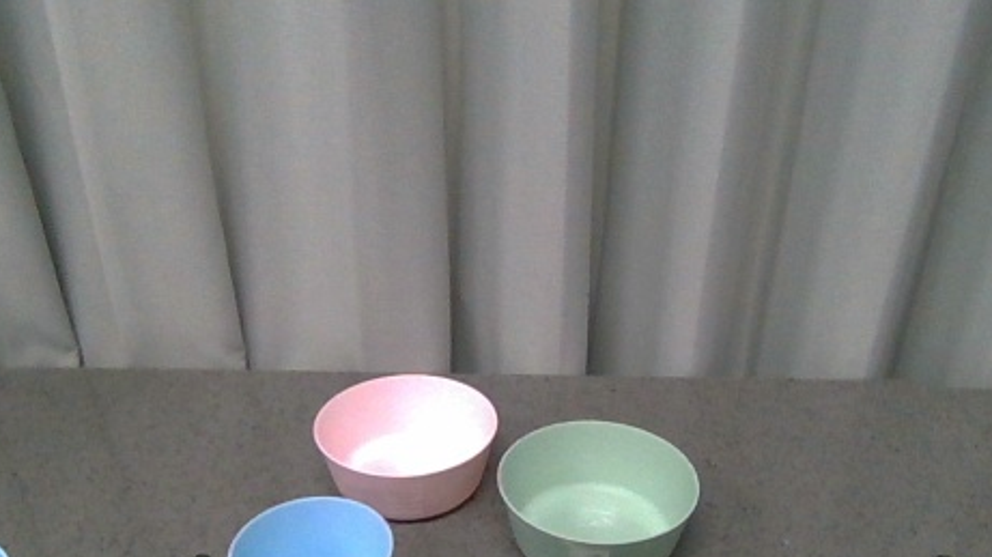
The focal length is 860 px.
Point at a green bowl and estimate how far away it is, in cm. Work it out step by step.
Pixel: (599, 495)
Opposite edges: (506, 504), (696, 504)
Apparent size = 696 − 506 = 190 px
Physical size ≈ 11.2 cm
Distance = focal length × physical size / apparent size = 860 × 11.2 / 190 = 50.7 cm
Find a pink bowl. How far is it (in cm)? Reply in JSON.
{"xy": [403, 441], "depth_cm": 60.8}
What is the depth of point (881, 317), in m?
0.687
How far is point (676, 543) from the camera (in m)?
0.485
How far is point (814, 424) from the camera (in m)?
0.646
